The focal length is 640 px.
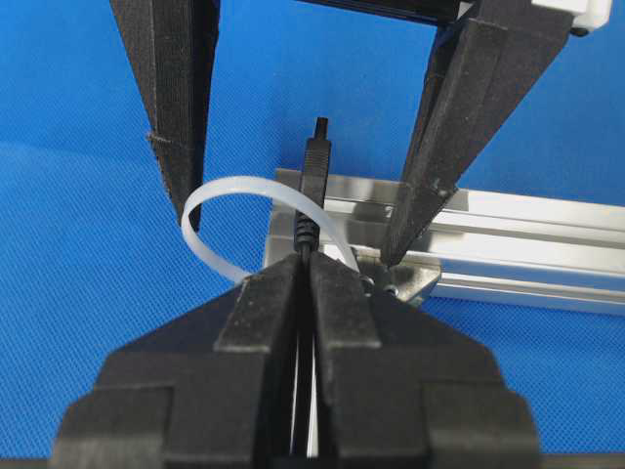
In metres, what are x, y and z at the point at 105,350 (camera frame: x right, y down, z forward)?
(-0.066, 0.035, 0.206)

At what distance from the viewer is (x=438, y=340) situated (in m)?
0.10

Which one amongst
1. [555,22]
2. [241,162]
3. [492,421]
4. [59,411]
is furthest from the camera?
[241,162]

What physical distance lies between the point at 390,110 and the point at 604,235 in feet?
0.34

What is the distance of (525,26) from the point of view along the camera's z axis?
125 millimetres

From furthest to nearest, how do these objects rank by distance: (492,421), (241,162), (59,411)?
(241,162) → (59,411) → (492,421)

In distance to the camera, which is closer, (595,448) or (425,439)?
(425,439)

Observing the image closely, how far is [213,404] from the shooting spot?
0.261 feet

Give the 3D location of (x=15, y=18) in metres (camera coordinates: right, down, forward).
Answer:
(-0.130, -0.099, 0.279)

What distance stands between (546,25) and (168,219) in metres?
0.15

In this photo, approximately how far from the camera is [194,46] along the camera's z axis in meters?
0.14

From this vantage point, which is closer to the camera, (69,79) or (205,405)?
(205,405)

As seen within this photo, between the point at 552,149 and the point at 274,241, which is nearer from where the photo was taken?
the point at 274,241

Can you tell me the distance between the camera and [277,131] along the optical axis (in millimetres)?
258

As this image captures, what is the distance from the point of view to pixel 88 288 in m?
0.22

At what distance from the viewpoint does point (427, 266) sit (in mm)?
201

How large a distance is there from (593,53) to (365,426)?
276 millimetres

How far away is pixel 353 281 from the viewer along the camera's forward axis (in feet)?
0.39

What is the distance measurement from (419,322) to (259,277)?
3.5cm

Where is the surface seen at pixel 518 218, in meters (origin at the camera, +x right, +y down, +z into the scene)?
(0.068, -0.008, 0.205)

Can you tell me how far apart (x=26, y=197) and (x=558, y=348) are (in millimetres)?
196

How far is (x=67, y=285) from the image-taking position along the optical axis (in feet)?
0.71

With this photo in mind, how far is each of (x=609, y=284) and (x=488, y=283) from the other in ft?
0.13
